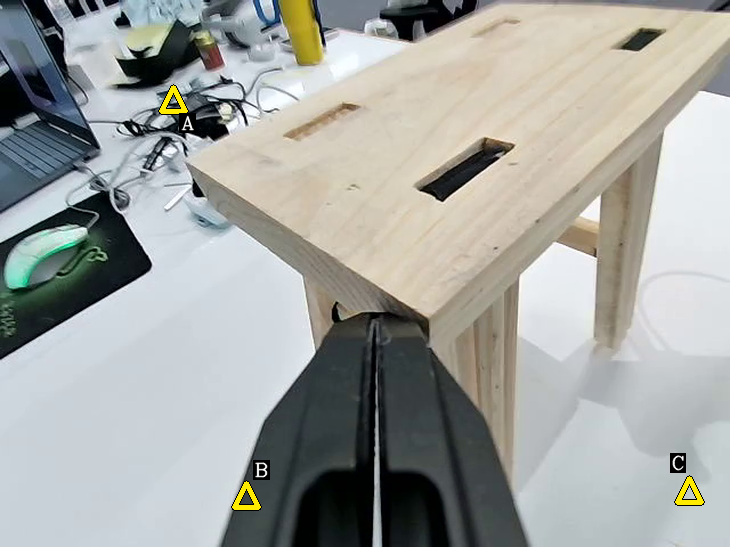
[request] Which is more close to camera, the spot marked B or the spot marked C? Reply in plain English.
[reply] Weighing the spot marked B against the spot marked C for camera distance, the nearer is the spot marked B.
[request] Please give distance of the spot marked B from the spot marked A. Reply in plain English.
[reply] The distance from the spot marked B to the spot marked A is 40.3 inches.
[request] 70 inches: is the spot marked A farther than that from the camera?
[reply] No.
